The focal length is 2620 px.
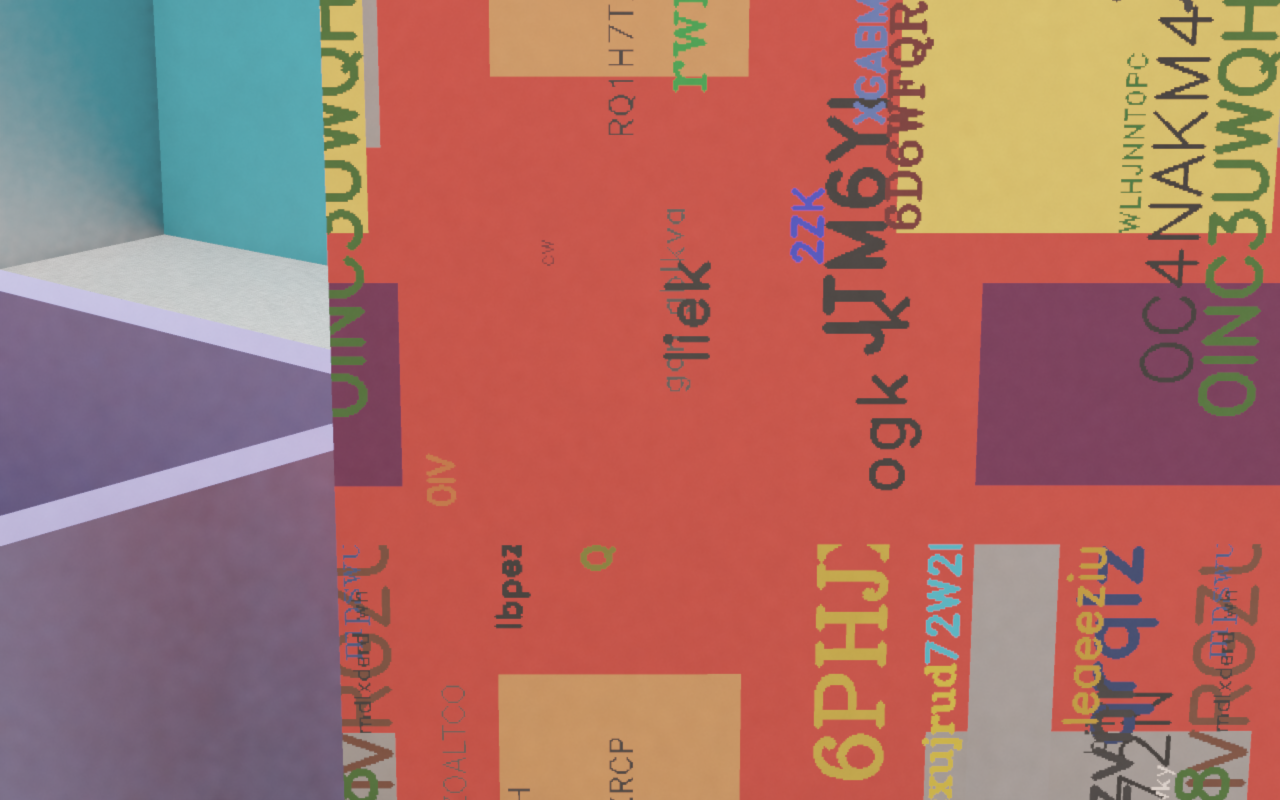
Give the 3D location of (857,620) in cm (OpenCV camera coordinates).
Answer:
(3.3, 3.4, 40.3)

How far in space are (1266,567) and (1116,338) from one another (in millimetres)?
44

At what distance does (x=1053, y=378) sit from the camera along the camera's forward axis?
393 millimetres

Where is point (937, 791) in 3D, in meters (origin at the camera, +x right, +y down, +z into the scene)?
(0.047, 0.061, 0.410)

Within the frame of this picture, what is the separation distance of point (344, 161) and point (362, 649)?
76 mm

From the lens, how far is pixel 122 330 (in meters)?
0.569

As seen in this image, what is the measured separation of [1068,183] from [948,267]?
2.1 centimetres

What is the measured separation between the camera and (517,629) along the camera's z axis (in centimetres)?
40.2

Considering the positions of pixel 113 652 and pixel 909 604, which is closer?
pixel 909 604

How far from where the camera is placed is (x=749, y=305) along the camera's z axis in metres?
0.389

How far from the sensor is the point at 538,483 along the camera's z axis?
15.60 inches

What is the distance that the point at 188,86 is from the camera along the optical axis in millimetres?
4652

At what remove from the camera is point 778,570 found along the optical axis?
400 mm

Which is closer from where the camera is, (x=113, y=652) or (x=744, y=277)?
(x=744, y=277)

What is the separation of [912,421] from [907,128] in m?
0.045

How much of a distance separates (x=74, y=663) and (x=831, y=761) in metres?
0.128

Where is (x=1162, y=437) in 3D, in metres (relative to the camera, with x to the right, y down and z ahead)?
(0.079, 0.006, 0.395)

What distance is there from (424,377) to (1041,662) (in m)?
0.105

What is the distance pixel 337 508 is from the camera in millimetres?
397

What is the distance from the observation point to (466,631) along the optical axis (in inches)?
15.85
